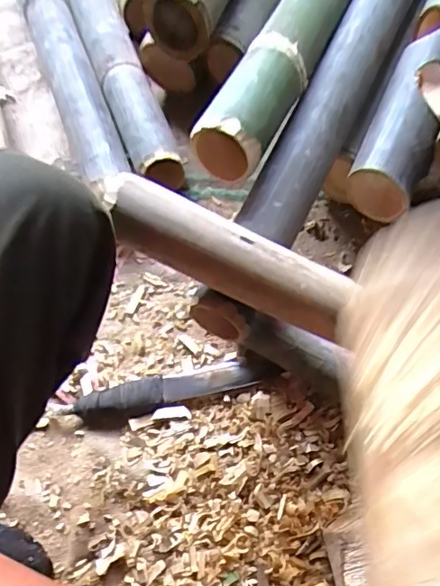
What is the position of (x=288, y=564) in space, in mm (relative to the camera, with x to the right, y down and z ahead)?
(71, 286, 470)

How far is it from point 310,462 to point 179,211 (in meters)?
0.29

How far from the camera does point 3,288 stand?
372 mm

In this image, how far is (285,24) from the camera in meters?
0.62

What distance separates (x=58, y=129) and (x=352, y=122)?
421mm

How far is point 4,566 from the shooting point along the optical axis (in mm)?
269

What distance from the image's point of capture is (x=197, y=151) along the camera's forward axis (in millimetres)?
543

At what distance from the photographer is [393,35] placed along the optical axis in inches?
27.17

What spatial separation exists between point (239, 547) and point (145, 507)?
0.380 feet

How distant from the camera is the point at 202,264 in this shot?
471 millimetres

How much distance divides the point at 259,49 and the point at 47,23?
1.151ft

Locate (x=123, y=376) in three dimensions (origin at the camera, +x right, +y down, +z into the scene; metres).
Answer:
(-0.111, 0.109, 0.621)

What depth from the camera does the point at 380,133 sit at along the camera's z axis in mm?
592

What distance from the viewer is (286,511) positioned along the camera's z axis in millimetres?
506

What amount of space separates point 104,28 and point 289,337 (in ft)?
1.71

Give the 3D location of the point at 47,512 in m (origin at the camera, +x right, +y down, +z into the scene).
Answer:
(-0.192, 0.249, 0.548)

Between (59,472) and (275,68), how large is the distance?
481mm

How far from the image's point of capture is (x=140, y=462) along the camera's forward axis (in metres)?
0.56
